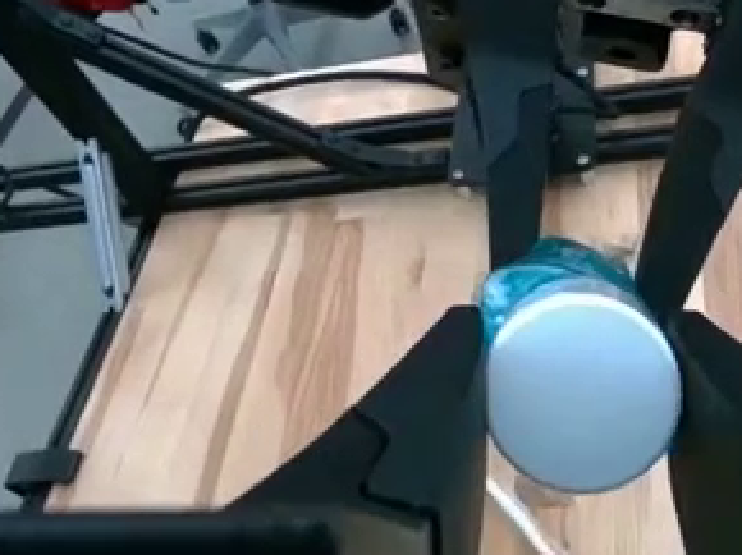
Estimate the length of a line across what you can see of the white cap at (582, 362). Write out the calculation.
True size ≈ 2.2 cm
Opposite edges: (579, 293), (588, 492)
Size in the image = sqrt((588 - 579)^2 + (492 - 293)^2) = 199 px
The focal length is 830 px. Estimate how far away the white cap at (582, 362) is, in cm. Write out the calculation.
Depth = focal length * true size / size in the image = 830 * 2.2 / 199 = 9.2 cm
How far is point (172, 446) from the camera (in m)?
0.626
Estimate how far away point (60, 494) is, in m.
0.622
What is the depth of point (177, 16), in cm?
236.2
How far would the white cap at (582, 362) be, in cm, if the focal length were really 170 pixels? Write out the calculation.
Depth = focal length * true size / size in the image = 170 * 2.2 / 199 = 1.9 cm
